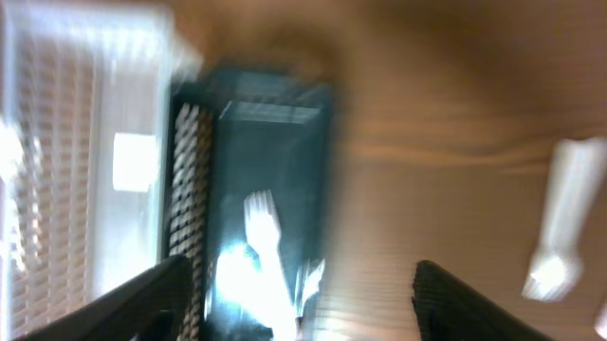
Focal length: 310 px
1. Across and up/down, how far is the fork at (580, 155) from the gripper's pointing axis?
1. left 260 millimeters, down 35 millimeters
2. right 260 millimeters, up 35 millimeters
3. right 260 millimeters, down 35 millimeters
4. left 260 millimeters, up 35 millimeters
3
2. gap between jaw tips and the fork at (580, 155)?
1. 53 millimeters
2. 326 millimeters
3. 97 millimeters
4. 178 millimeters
2
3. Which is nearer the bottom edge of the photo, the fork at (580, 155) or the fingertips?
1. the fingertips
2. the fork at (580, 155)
1
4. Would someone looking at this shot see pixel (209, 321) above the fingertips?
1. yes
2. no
2
